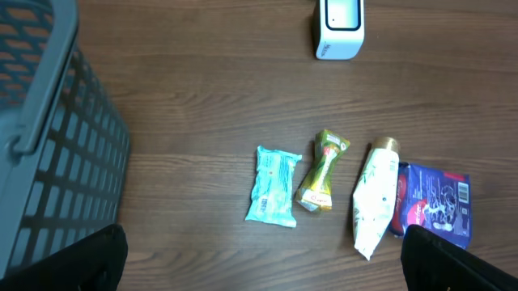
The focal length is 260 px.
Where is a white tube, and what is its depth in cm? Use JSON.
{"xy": [375, 192], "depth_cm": 44.5}
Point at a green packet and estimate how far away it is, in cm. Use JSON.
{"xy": [332, 145], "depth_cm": 43.3}
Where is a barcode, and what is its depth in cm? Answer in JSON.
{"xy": [463, 186], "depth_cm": 44.0}
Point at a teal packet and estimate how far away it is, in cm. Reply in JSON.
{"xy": [272, 197], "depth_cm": 43.4}
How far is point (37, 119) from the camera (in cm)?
18.5
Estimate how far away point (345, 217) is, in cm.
46.4
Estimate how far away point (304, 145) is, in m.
0.497
